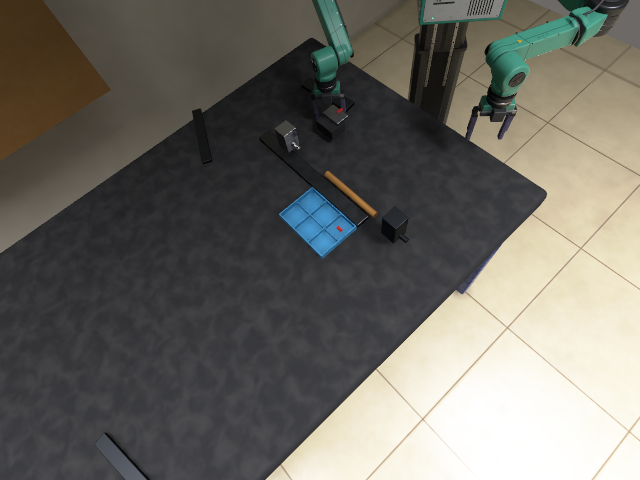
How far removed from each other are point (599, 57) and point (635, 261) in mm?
1472

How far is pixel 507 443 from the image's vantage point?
1.629m

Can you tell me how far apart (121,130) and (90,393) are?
60.95 inches

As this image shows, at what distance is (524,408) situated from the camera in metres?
1.678

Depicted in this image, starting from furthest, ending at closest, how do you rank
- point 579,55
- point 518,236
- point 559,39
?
1. point 579,55
2. point 518,236
3. point 559,39

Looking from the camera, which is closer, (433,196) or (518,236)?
(433,196)

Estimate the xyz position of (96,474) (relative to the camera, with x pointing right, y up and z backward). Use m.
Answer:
(-0.551, -0.578, -0.934)

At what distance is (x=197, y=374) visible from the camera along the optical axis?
101.3cm

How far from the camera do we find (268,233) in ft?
3.858

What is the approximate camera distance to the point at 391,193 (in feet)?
3.902

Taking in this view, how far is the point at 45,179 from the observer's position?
1.982 metres

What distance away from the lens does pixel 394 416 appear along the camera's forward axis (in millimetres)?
1722

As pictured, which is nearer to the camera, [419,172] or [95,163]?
[419,172]

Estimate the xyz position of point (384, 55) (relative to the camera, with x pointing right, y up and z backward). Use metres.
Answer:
(0.467, 1.334, -2.743)

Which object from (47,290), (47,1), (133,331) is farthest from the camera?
(47,1)

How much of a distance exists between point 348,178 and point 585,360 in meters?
1.440

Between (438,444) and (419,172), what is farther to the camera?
(438,444)

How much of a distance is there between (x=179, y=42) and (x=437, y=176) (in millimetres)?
1596

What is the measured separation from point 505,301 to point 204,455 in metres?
1.559

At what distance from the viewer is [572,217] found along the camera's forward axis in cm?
204.3

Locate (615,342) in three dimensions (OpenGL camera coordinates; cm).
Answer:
(136.6, -47.4, -175.3)

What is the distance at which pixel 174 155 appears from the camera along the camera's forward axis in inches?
53.46

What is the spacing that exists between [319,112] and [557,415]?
163.0cm
